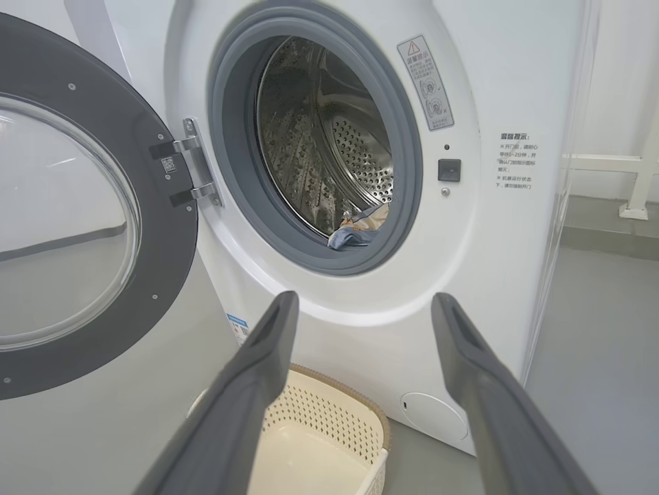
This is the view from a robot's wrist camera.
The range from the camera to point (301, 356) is 63.4 centimetres.
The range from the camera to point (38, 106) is 42.1 centimetres.
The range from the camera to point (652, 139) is 87.9 centimetres.
